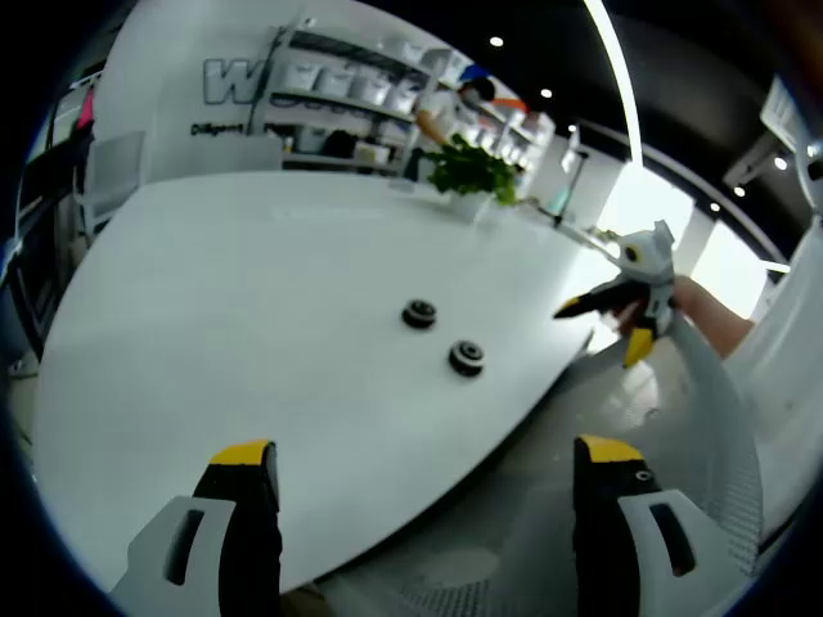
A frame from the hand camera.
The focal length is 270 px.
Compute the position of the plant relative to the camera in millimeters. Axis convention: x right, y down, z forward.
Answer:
158, -493, 823
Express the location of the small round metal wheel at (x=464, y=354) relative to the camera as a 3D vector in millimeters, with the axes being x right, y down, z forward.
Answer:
49, 42, 298
